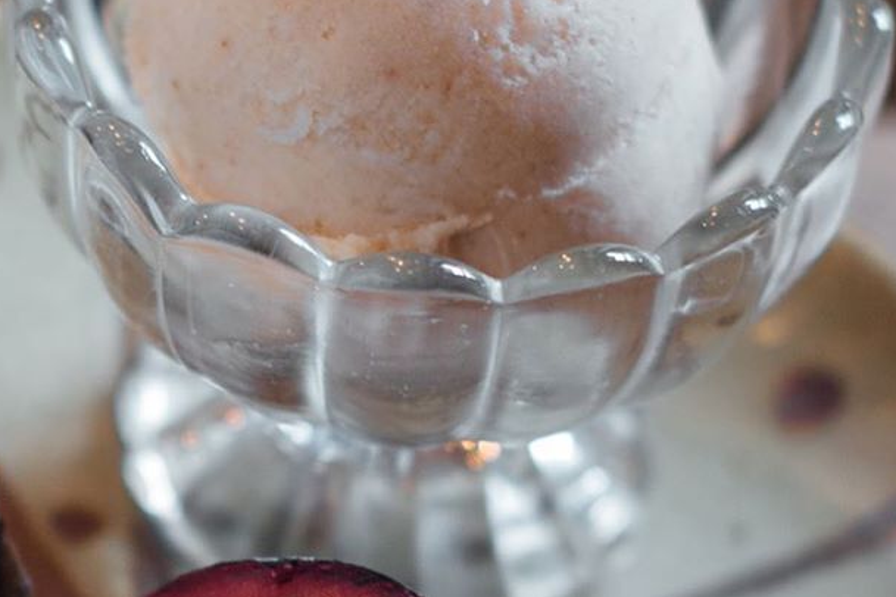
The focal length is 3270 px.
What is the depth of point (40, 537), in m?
0.41
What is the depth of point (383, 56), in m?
0.36
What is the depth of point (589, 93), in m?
0.36
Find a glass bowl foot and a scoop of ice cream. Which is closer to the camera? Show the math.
Glass bowl foot: at (380, 500), depth ≈ 41.5 cm
Scoop of ice cream: at (428, 24), depth ≈ 36.1 cm
Compare the depths: 36.1 < 41.5
Closer: scoop of ice cream
